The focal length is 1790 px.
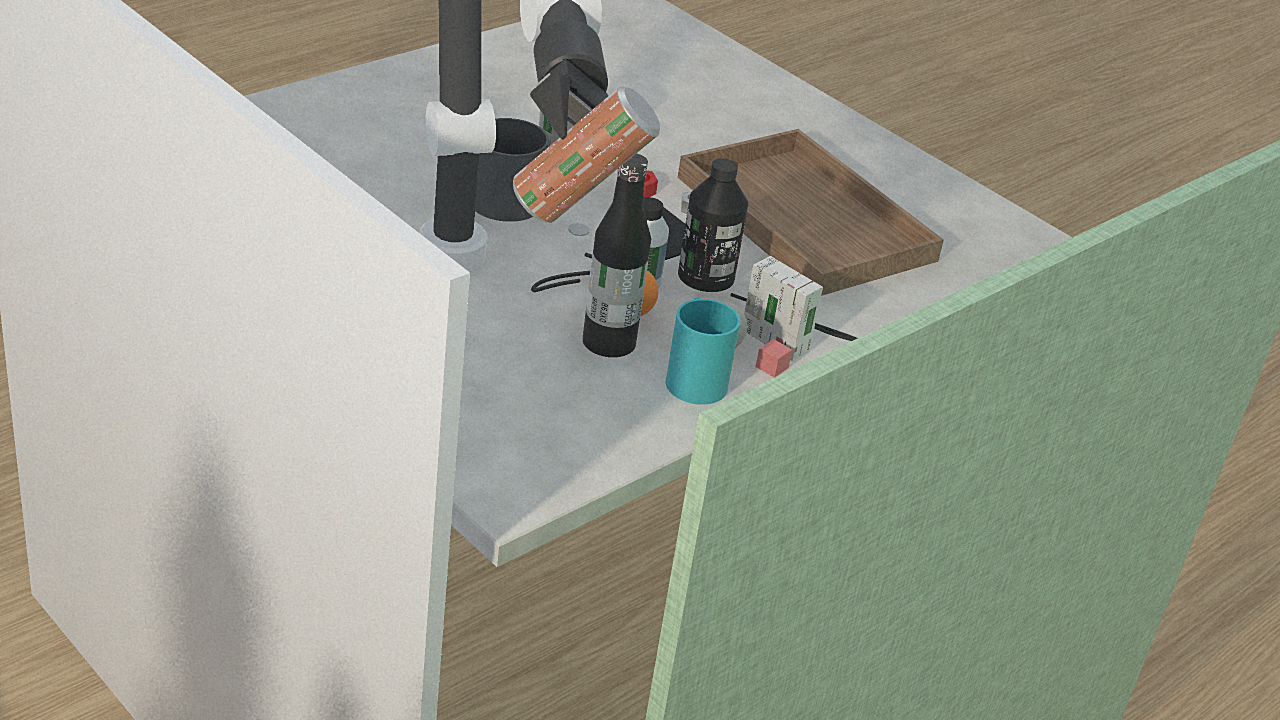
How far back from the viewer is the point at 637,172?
1834mm

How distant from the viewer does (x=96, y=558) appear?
2.284 metres

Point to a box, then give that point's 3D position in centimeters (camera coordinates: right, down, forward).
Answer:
(782,306), at (15.7, -5.9, 196.6)

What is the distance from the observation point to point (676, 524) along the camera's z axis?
111.26 inches

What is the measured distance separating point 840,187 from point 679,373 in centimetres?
52.8

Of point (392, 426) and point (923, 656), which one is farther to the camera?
point (923, 656)

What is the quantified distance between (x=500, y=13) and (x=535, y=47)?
2623 millimetres

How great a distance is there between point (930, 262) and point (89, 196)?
0.986 metres

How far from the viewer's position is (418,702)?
172.3 cm

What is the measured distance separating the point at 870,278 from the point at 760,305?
8.19 inches

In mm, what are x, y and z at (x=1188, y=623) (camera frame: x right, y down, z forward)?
(854, 410, 2781)

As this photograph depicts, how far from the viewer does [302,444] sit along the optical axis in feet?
5.675

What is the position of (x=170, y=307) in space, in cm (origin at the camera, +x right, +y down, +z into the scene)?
(-48.8, -5.5, 185.8)

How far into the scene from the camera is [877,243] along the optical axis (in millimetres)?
2208

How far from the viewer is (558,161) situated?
154.1 centimetres

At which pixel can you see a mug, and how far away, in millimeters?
(702,351), 1863 millimeters

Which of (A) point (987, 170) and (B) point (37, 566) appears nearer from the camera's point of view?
(B) point (37, 566)

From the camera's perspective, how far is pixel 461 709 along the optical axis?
2.461 m

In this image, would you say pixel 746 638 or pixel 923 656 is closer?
pixel 746 638
